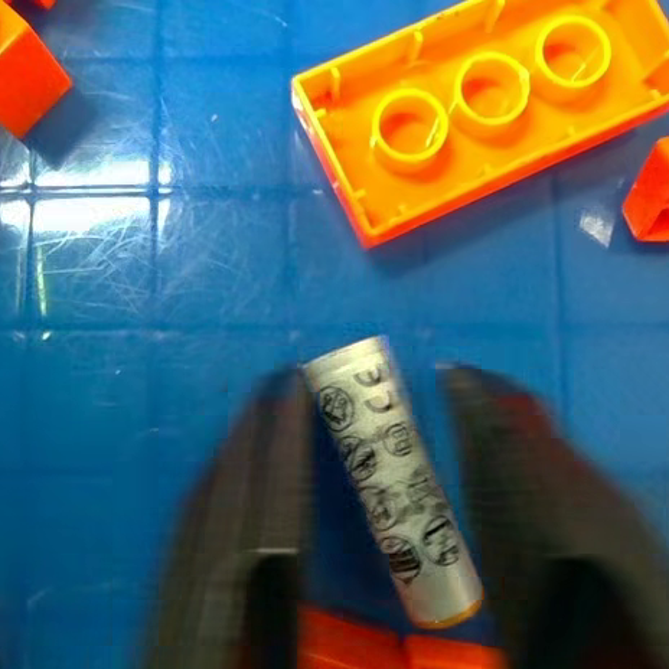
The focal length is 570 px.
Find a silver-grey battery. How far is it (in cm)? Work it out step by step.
Location: (391, 477)
Opposite edges: (342, 348), (449, 625)
Size in the image = √((449 - 342)² + (625 - 348)²) = 297 px
Actual size ≈ 5.1 cm
Depth = focal length × actual size / size in the image = 570 × 5.1 / 297 = 9.8 cm
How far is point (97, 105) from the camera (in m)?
0.119
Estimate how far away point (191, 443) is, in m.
0.112
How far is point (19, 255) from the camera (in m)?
0.115
